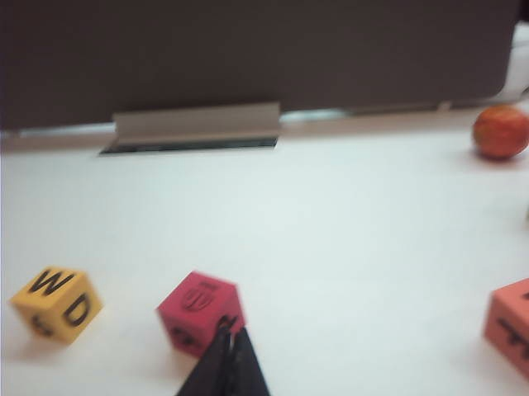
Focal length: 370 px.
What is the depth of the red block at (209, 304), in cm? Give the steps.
Real size ≈ 6.9 cm
Edge pixels: (167, 332), (235, 288)
Size in the image = √((235 − 167)² + (332 − 288)²) = 81 px
Depth = focal length × real size ÷ size in the image = 370 × 6.9 ÷ 81 = 31.5 cm
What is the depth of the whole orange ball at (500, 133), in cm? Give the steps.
Real size ≈ 7.5 cm
Edge pixels: (500, 106), (500, 158)
Size in the image = 158 − 106 = 52 px
Depth = focal length × real size ÷ size in the image = 370 × 7.5 ÷ 52 = 53.4 cm
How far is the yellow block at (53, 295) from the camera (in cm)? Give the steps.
Real size ≈ 6.9 cm
Edge pixels: (36, 276), (83, 329)
Size in the image = √((83 − 36)² + (329 − 276)²) = 71 px
Depth = focal length × real size ÷ size in the image = 370 × 6.9 ÷ 71 = 36.0 cm
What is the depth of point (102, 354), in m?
0.346
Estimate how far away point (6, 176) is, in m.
0.739
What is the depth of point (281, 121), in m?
0.804
